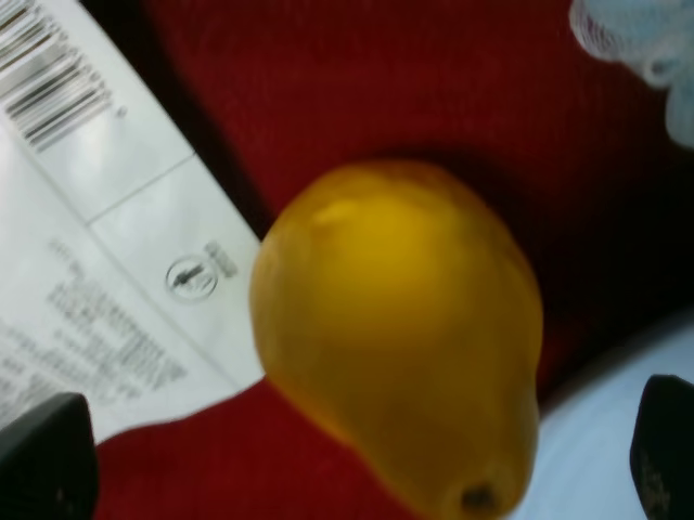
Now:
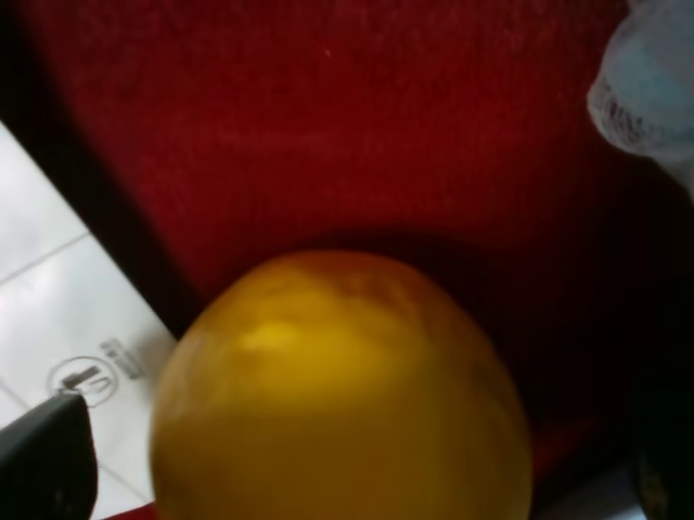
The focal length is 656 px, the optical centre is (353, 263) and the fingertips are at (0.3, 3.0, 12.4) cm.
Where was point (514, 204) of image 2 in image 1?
[523, 117]
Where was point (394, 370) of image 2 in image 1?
[432, 227]
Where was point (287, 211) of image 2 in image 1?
[341, 136]
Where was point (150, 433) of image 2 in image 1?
[251, 302]
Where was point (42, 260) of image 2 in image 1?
[161, 177]
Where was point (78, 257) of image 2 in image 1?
[187, 174]
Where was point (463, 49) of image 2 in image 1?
out of view
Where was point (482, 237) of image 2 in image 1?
[498, 148]
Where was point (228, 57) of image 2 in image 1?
[292, 11]
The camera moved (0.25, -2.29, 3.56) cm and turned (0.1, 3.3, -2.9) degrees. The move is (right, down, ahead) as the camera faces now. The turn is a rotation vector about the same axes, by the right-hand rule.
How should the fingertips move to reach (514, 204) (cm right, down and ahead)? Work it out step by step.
Same point in image 1: (523, 117)
Lens distortion: small
Corrected for the turn = (523, 117) rotated by (-0.1, -3.3, 2.9) degrees = (490, 128)
Parallax in y = 128 - 204 = -76 px
Pixels from centre = 128 - 263 = -135 px
Depth = (focal length * move down - pixels from centre * move ahead) / parallax = (656 * (-2.29) - (-135) * 3.56) / (-76) = (-1502.24 - (-480.6)) / (-76) = -1021.64 / (-76) = 13.4 cm
Right of the camera = (x - centre x) * depth / focal length = (514 - 353) * 13.4 / 656 = 3.3 cm
Down from the camera = (y - centre y) * depth / focal length = (204 - 263) * 13.4 / 656 = -1.2 cm
Offset = (right, down, depth) - fingertips = (3.3, -1.2, 13.4) - (0.3, 3.0, 12.4) = (3.0, -4.2, 1.0) cm
Would closing now pinch that exact spot? no
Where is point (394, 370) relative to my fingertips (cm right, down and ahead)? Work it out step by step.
Same point in image 1: (432, 227)
Lens distortion: small
Corrected for the turn = (432, 227) rotated by (-0.1, -3.3, 2.9) degrees = (396, 231)
Parallax in y = 231 - 370 = -139 px
Pixels from centre = 231 - 263 = -32 px
Depth = (focal length * move down - pixels from centre * move ahead) / parallax = (656 * (-2.29) - (-32) * 3.56) / (-139) = (-1502.24 - (-113.92)) / (-139) = -1388.32 / (-139) = 10.0 cm
Right of the camera = (x - centre x) * depth / focal length = (394 - 353) * 10.0 / 656 = 0.6 cm
Down from the camera = (y - centre y) * depth / focal length = (370 - 263) * 10.0 / 656 = 1.6 cm
Offset = (right, down, depth) - fingertips = (0.6, 1.6, 10.0) - (0.3, 3.0, 12.4) = (0.3, -1.4, -2.4) cm
Would closing now pinch that exact spot? no
